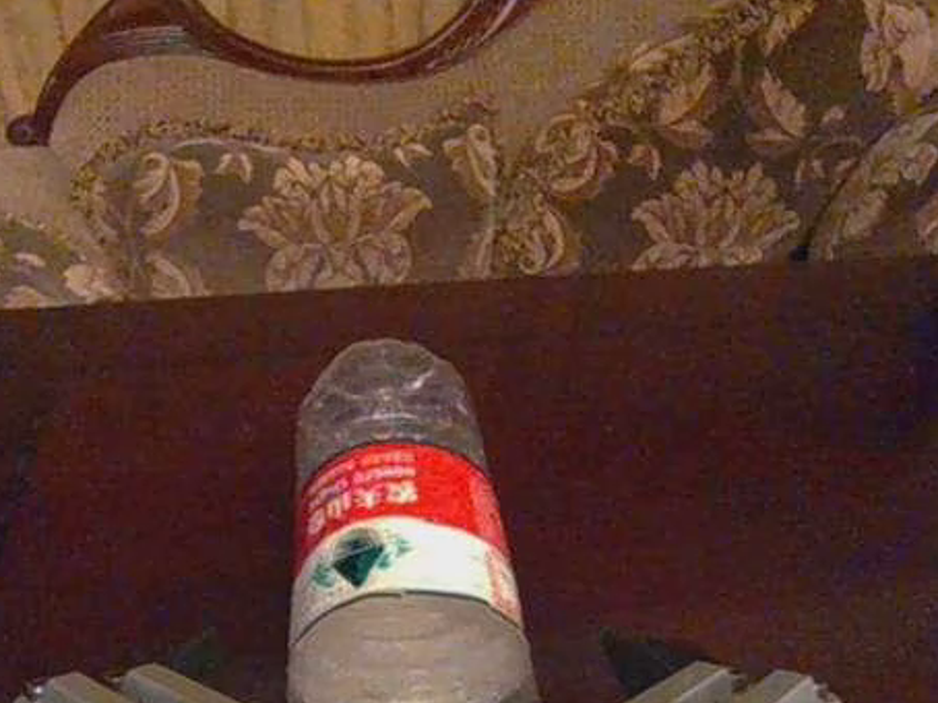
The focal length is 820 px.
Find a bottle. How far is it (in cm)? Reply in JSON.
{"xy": [405, 621], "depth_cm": 21.1}
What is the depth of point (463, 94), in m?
1.437
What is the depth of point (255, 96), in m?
1.421
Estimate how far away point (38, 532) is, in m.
0.320
